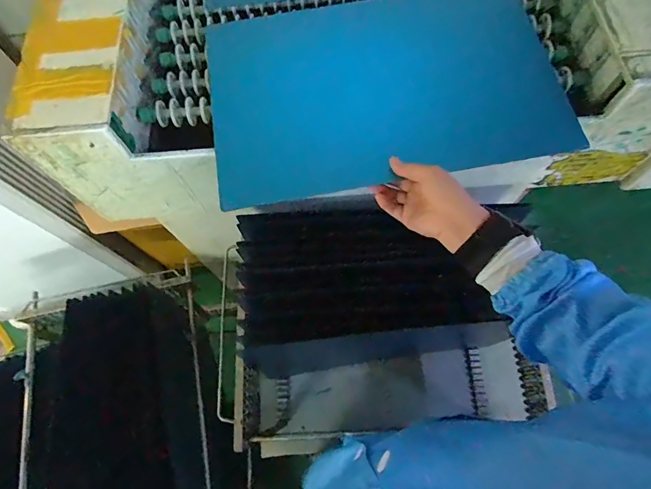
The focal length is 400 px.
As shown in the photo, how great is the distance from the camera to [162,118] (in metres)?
0.63

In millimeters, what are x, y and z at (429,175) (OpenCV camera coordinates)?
(132, -88, 514)

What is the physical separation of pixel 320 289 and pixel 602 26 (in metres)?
0.59

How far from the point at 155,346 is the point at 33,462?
12.51 inches

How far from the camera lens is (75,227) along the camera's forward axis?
108.1cm

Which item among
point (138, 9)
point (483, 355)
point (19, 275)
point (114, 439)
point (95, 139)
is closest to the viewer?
point (95, 139)

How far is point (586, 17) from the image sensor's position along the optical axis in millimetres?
612

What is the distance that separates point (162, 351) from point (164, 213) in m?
0.33

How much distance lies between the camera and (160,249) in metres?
1.42

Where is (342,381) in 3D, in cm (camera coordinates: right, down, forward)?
(4.0, 32.1, 95.0)

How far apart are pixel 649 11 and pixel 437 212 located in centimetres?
48.1

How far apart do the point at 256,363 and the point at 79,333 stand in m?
0.39

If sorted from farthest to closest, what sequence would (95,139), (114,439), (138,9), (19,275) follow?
(19,275) > (114,439) > (138,9) > (95,139)

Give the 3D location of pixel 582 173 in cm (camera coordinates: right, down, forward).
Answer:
(45.4, -12.6, 71.3)

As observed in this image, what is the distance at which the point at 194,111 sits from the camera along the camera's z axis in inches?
25.26

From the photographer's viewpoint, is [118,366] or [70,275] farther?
[70,275]

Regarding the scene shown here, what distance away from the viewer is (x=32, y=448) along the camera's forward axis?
0.85 m

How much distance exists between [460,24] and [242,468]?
120.0 cm

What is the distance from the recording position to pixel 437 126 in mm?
788

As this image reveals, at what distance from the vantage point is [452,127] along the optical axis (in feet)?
2.51

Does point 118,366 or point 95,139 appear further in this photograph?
point 118,366

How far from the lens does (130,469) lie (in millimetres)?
801

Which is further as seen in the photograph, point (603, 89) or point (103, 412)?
point (103, 412)
